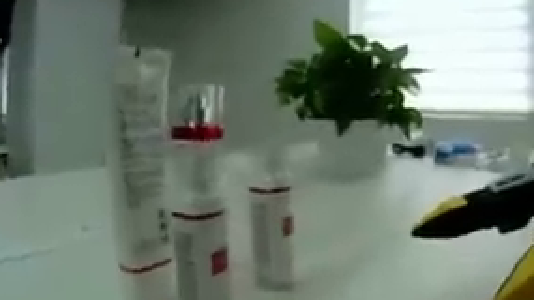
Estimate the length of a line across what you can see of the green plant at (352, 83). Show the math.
True size ≈ 30.8 cm
Opposite edges: (286, 64), (403, 99)
Size in the image = √((403 − 286)² + (99 − 64)²) = 122 px
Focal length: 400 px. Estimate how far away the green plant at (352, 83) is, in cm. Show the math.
Distance from the camera = focal length × true size / size in the image = 400 × 30.8 / 122 = 101.0 cm
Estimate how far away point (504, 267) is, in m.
0.334
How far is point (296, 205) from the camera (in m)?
0.610
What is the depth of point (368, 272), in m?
0.340
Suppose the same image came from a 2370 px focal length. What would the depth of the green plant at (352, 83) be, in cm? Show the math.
Distance from the camera = focal length × true size / size in the image = 2370 × 30.8 / 122 = 598.3 cm
